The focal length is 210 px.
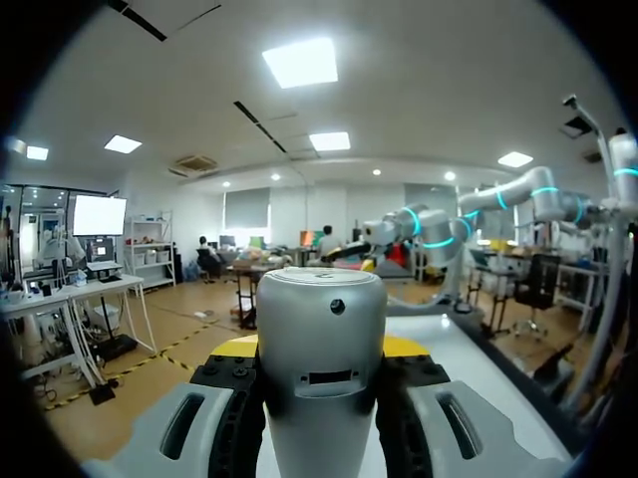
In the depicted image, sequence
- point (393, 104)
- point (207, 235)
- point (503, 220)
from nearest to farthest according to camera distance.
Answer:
point (393, 104) < point (503, 220) < point (207, 235)

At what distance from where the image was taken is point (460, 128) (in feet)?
7.408

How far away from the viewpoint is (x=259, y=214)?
16.351ft

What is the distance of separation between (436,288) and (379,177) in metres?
2.715

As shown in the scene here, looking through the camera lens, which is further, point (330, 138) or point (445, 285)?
point (330, 138)

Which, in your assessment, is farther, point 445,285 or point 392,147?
point 392,147

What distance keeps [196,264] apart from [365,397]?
574.9cm

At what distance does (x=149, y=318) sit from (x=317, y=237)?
12.093 ft

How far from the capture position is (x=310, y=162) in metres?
3.885

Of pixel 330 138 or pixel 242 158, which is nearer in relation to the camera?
pixel 330 138

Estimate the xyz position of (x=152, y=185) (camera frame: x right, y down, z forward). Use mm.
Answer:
(-3843, -1353, 3420)

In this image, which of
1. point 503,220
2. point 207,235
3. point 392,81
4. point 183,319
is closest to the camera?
point 392,81

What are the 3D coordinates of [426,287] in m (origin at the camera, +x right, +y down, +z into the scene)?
(1.980, 0.800, 3.707)

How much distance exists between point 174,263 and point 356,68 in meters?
5.053

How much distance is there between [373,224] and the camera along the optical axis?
1.965 feet

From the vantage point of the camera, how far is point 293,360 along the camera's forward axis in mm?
67

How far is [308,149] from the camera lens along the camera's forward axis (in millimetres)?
3528

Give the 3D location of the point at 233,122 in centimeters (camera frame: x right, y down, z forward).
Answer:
(-121.5, -166.3, 231.1)

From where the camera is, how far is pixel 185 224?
4.519 meters

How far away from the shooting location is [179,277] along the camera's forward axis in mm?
4160

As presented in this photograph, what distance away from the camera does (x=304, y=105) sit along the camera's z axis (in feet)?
6.952

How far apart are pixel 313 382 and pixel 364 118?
9.809ft

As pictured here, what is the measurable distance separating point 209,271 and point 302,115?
4.133 m
